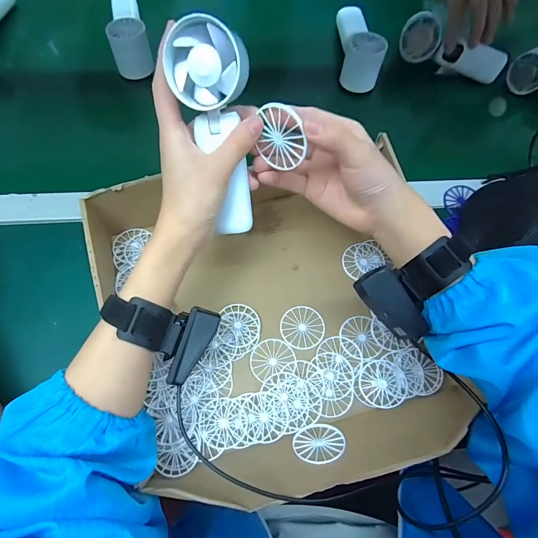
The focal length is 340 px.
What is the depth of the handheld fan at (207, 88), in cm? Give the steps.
Edge pixels: (211, 16), (217, 232)
Actual size ≈ 17.6 cm
Apparent size = √((217 - 211)² + (232 - 16)²) = 216 px
Depth = focal length × actual size / apparent size = 340 × 17.6 / 216 = 27.7 cm
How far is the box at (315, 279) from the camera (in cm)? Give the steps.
Edge pixels: (157, 175), (240, 509)
Actual size ≈ 38.0 cm
Apparent size = √((240 - 157)² + (509 - 175)²) = 344 px
Depth = focal length × actual size / apparent size = 340 × 38.0 / 344 = 37.6 cm
